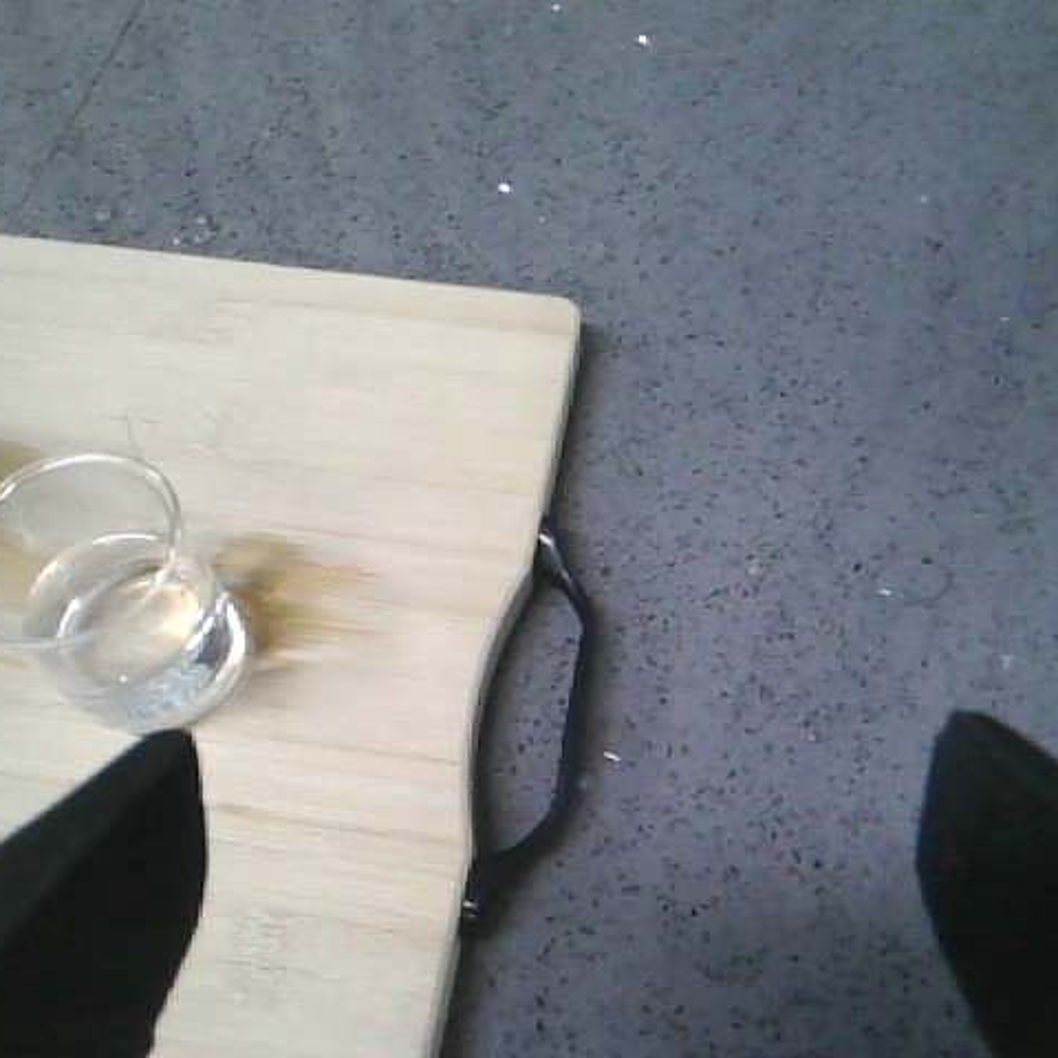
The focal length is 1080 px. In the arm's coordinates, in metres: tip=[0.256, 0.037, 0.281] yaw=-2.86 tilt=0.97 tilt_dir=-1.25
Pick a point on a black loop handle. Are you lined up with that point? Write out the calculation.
Black loop handle: at (492, 869)
Going straight down, the gripper lands at: (623, 1048)
Error right in the picture ~ -0.030 m
Error up in the picture ~ 0.037 m
Picture right, in the arm's axes = (cos(yaw), sin(yaw)) = (cos(-2.86), sin(-2.86)) = (-0.961, -0.278)
Picture up, in the arm's axes = (-sin(yaw), cos(yaw)) = (0.278, -0.961)
Move = error right * picture right + error up * picture up = -0.030 * (-0.961, -0.278) + 0.037 * (0.278, -0.961) = (0.039, -0.027) m
Target = tip + move = (0.256, 0.037) + (0.039, -0.027) = (0.295, 0.010) m
Distance to move = sqrt(0.039**2 + (-0.027)**2) = 0.047 m
Lined up (within 0.02 m)? 0.047 >= 0.02, so no
